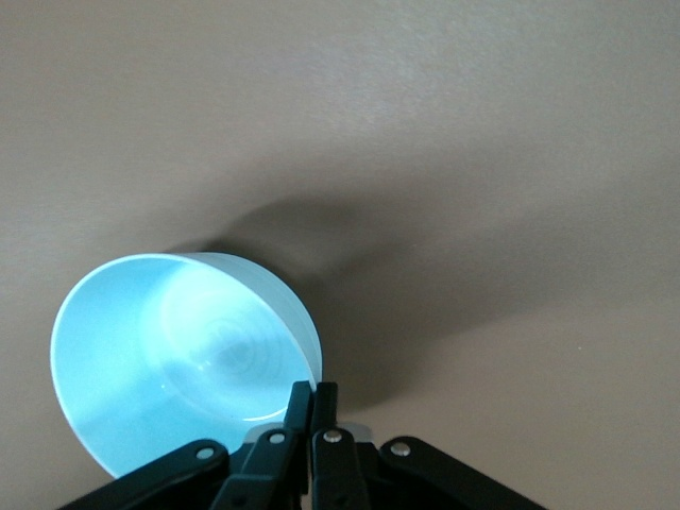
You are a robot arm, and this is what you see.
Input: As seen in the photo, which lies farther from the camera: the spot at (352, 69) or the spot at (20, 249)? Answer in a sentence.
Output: Out of the spot at (352, 69) and the spot at (20, 249), the one further from the camera is the spot at (20, 249).
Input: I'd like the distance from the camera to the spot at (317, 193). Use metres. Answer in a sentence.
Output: In this image, the depth of the spot at (317, 193) is roughly 0.196m.
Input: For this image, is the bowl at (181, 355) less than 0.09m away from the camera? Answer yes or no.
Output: no
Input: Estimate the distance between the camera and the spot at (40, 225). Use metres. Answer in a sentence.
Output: In camera coordinates, the spot at (40, 225) has a depth of 0.212m.
